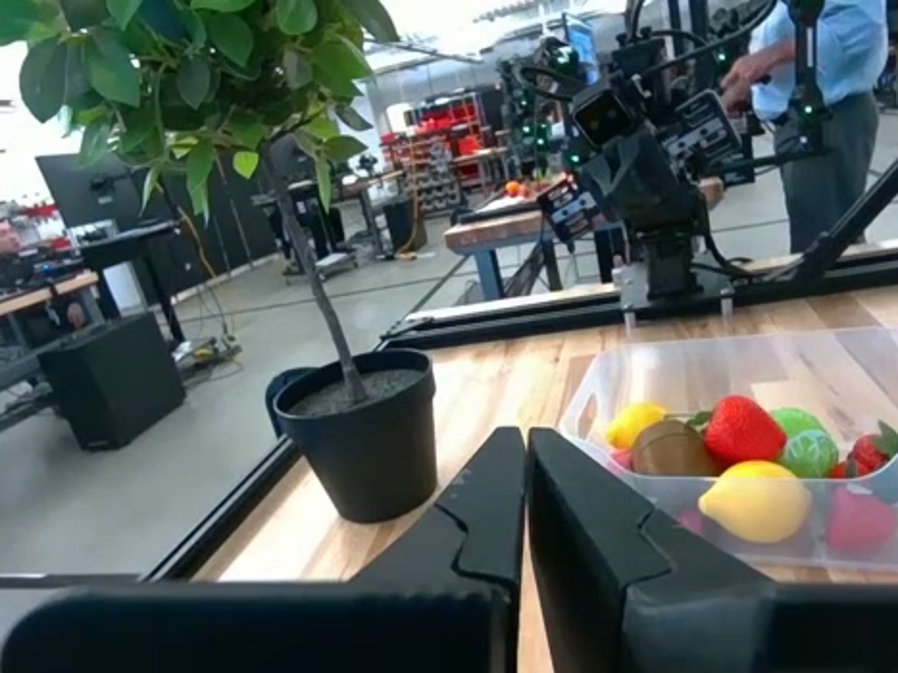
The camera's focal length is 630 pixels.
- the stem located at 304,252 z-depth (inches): 17
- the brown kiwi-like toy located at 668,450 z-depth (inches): 14
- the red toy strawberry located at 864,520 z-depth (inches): 12
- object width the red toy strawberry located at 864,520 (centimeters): 3
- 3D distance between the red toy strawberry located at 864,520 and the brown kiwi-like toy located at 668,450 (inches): 4
